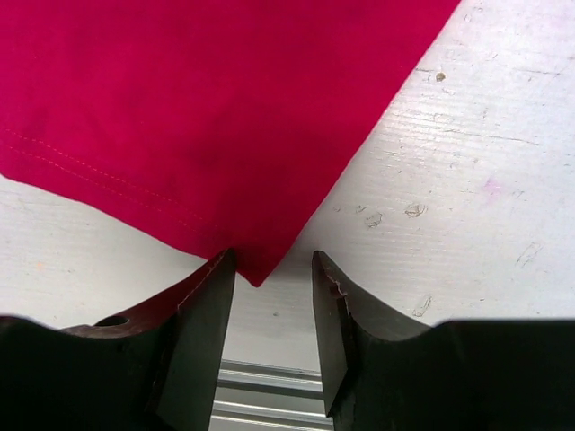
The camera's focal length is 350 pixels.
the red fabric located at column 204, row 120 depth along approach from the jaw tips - 2 centimeters
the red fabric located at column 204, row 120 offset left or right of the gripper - left 2 centimeters
